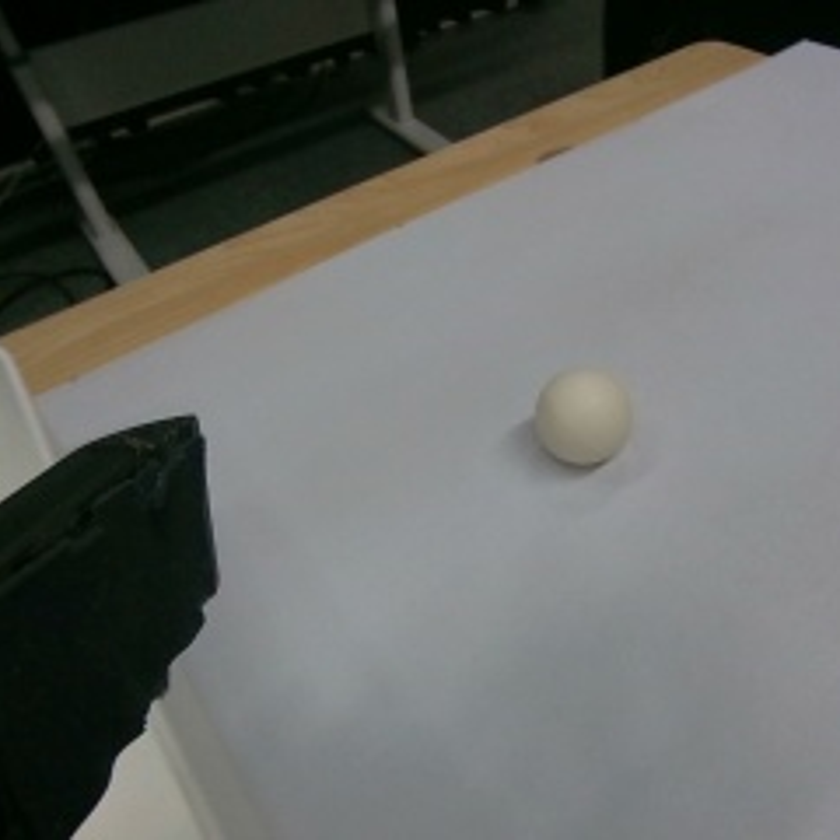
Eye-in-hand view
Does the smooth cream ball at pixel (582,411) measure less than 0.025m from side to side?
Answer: No
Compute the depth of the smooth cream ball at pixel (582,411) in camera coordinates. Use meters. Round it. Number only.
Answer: 0.30
